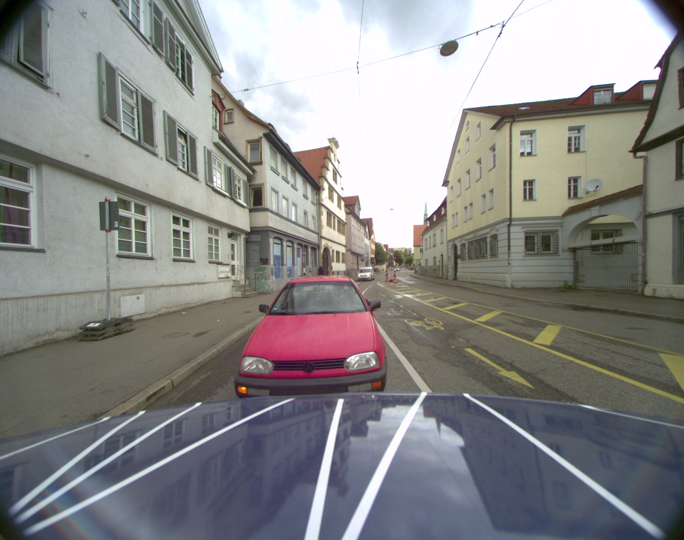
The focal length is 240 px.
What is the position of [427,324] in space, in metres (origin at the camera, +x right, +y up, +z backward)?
(2.40, -1.49, -6.83)

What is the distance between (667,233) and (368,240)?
1785 inches

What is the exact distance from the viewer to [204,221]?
9.75 m

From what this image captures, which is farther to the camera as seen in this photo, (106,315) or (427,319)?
(427,319)

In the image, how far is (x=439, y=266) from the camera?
103 feet

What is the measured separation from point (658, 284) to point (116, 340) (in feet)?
62.0

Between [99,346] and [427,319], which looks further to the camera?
[427,319]

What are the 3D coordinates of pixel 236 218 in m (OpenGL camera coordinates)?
(-5.45, 2.78, -12.31)

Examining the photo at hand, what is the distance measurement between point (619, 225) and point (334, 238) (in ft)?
74.6

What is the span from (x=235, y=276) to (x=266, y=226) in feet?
11.0

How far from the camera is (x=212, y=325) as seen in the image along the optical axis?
22.3 ft

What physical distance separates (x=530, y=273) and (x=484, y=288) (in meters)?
2.78

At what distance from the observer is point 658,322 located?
6987 mm

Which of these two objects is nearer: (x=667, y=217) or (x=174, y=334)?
(x=174, y=334)

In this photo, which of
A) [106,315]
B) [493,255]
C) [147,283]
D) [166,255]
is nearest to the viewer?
[106,315]

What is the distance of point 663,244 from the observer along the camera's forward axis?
995 centimetres

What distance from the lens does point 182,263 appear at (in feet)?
28.6

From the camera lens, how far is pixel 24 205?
4.47 m

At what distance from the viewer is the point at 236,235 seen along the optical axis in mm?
12675

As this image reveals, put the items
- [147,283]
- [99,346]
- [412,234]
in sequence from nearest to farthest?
[99,346] → [147,283] → [412,234]

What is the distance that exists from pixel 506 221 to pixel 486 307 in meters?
8.90

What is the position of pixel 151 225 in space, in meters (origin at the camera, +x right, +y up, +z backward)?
(-5.79, 1.44, -7.24)

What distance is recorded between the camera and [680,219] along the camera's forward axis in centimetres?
943
